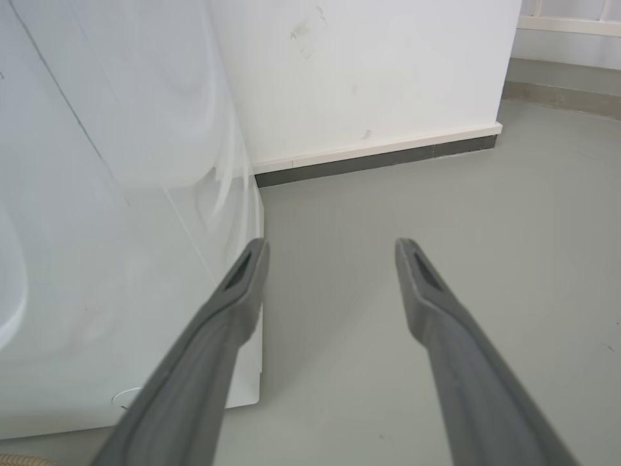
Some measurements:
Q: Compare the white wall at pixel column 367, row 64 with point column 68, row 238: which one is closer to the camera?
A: point column 68, row 238
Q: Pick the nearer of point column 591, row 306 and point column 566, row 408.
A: point column 566, row 408
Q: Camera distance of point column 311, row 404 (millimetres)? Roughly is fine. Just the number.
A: 477
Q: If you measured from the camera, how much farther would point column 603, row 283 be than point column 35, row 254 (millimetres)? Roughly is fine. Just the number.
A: 308
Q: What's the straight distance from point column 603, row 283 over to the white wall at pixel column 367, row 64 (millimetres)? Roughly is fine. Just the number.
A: 658
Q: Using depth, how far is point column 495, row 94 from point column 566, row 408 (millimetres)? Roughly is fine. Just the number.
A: 732
